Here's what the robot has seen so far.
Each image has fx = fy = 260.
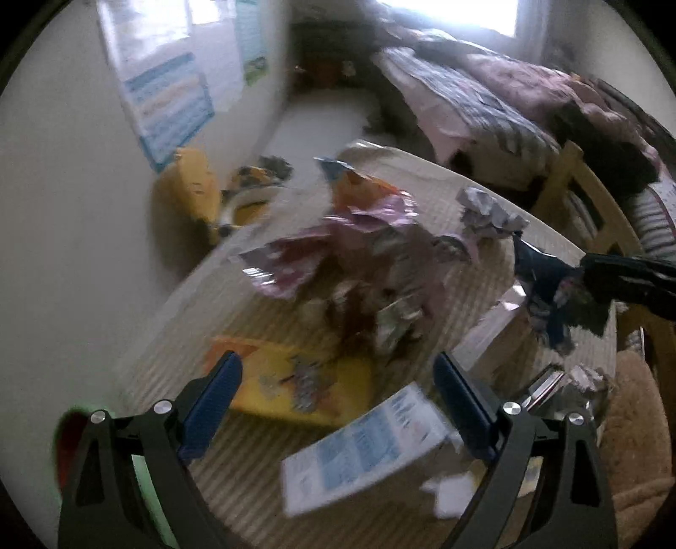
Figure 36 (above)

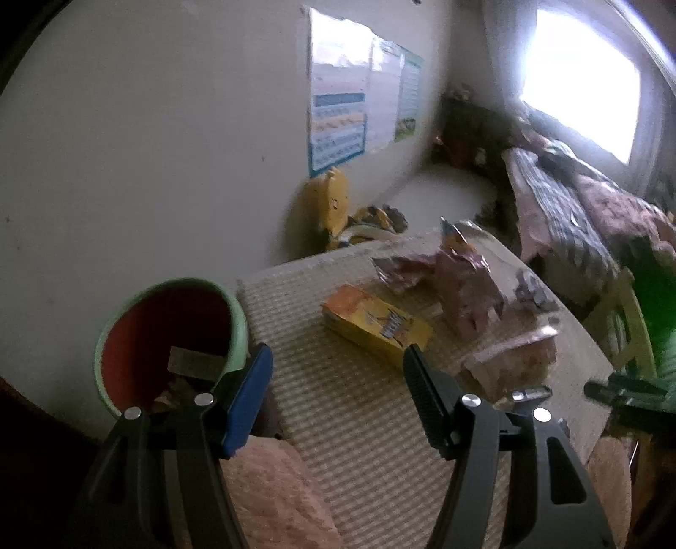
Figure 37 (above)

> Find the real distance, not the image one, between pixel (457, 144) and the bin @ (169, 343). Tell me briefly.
roughly 268.6 centimetres
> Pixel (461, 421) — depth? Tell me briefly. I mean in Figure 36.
7.6 centimetres from the camera.
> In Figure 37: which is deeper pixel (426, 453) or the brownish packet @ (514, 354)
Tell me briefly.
The brownish packet @ (514, 354), by depth.
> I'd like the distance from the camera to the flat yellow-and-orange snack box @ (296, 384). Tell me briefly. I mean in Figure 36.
I'd estimate 18.1 centimetres.
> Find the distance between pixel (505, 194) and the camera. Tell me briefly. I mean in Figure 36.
56.5 centimetres, roughly.
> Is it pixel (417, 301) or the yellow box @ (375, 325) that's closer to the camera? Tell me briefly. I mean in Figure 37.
The yellow box @ (375, 325) is closer to the camera.
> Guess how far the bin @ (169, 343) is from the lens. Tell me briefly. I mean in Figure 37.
It's about 38.2 centimetres away.
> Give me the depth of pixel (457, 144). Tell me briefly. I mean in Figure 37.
About 207.7 centimetres from the camera.
